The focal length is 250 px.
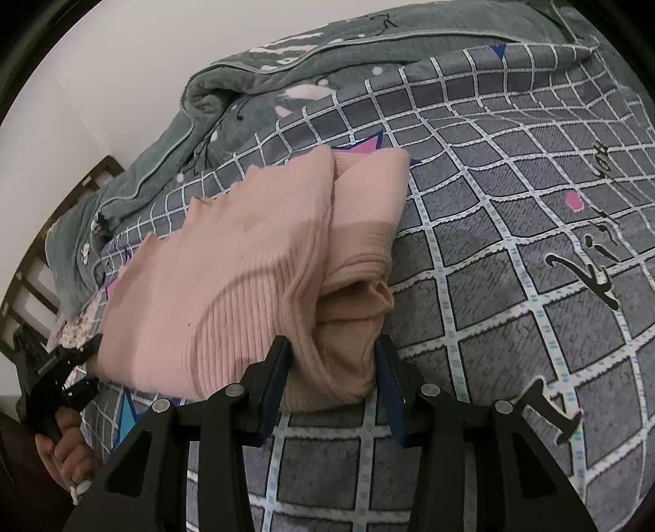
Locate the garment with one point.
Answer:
(229, 278)

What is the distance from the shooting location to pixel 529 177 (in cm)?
12.6

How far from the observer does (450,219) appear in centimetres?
14.1

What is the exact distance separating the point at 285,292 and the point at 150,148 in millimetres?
615

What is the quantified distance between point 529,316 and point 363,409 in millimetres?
80

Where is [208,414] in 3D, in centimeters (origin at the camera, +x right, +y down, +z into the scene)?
(-3.8, 4.2, 6.3)

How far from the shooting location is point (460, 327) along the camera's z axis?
0.098m

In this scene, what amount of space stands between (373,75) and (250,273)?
0.963ft

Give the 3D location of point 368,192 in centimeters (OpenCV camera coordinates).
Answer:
(2.3, -5.6, 15.7)

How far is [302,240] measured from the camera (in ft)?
0.437

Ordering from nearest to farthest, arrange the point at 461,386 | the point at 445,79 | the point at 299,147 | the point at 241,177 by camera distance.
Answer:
1. the point at 461,386
2. the point at 445,79
3. the point at 299,147
4. the point at 241,177

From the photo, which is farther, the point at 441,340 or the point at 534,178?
the point at 534,178

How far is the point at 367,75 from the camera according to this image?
24.1 centimetres

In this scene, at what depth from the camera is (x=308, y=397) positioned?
0.335 feet

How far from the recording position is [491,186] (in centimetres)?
13.6

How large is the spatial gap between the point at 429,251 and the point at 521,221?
6.0 centimetres

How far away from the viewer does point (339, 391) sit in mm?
100

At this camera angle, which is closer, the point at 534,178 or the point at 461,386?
the point at 461,386
